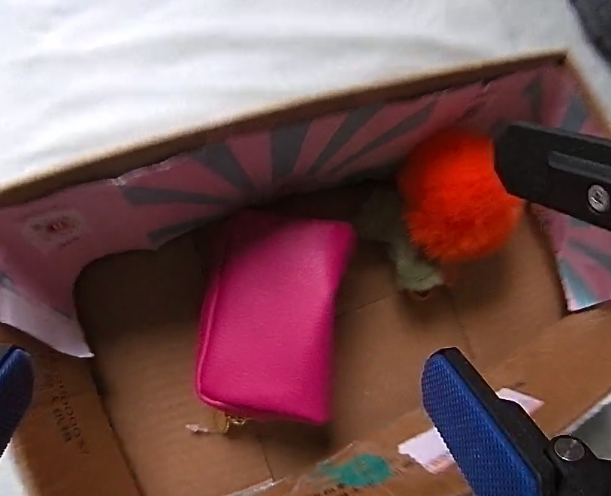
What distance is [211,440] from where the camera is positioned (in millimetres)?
231

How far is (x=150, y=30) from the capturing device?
0.280 metres

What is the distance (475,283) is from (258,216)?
14.4 cm

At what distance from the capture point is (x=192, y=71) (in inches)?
10.94

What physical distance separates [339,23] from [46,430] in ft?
1.002

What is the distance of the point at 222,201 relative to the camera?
22.7 centimetres

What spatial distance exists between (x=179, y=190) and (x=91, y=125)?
111 mm

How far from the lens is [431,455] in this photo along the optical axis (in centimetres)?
18.8

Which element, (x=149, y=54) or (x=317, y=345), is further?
(x=149, y=54)

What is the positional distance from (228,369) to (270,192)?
92 mm

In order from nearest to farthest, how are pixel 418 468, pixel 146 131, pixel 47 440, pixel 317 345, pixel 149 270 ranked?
pixel 47 440
pixel 418 468
pixel 317 345
pixel 149 270
pixel 146 131

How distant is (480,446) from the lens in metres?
0.088

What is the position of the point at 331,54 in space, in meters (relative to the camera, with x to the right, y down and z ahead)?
(0.020, -0.130, 0.296)

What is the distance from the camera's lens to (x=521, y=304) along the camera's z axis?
28.0 centimetres

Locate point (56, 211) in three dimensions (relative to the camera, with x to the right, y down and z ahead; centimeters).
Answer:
(-10.3, -1.5, 17.4)

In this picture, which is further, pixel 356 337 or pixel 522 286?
pixel 522 286

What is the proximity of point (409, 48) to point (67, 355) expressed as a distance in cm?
29.4

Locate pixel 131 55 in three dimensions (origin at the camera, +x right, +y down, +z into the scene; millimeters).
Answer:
(-113, -129, 274)

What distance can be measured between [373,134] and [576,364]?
160mm

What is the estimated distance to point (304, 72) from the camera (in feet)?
0.952

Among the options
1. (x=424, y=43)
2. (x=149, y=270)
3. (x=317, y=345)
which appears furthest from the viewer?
(x=424, y=43)

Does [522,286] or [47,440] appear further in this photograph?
[522,286]

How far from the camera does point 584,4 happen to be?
0.327 m
